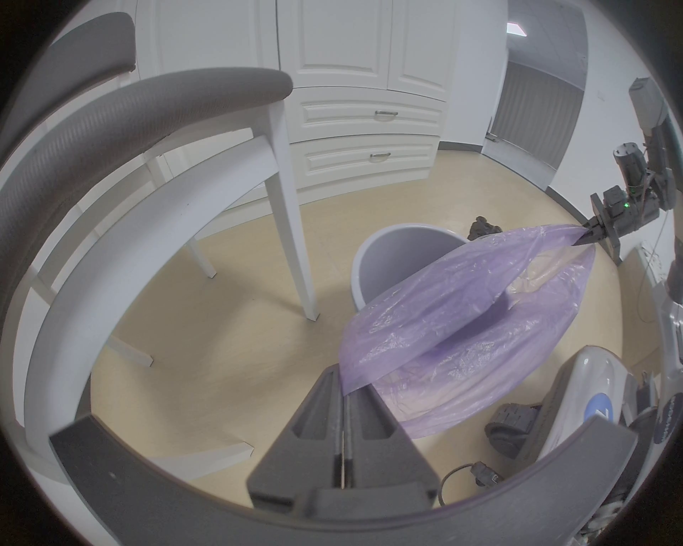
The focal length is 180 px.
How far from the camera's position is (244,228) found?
0.665 meters

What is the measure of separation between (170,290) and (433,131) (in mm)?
1299

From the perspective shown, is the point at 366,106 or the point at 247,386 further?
the point at 366,106

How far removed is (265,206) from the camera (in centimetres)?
68.5

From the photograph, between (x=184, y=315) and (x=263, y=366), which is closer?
(x=263, y=366)

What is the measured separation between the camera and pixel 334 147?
619mm

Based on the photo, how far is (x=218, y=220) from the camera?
0.622 meters

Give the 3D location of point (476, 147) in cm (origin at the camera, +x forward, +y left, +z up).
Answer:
(163.9, -163.5, 153.5)

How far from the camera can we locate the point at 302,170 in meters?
0.639

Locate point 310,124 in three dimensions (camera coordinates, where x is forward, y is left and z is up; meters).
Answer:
(0.513, 0.104, 0.508)

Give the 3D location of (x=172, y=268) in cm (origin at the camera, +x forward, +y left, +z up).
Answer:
(53.3, 62.4, 1.9)

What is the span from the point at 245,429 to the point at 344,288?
406mm

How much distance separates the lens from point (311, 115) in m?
0.490

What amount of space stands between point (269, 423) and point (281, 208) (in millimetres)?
390

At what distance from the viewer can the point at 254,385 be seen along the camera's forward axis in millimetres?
333

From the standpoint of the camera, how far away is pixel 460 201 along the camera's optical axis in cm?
82.0

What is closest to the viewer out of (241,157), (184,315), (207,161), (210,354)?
(207,161)

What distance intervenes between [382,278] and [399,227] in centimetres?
10.1

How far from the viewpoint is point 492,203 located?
852mm

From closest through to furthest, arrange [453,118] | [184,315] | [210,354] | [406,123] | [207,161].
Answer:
[207,161], [210,354], [184,315], [406,123], [453,118]

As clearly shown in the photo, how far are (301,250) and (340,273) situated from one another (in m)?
0.272

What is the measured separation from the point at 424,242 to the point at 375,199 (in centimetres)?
56.9

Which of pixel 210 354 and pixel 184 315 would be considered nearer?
pixel 210 354
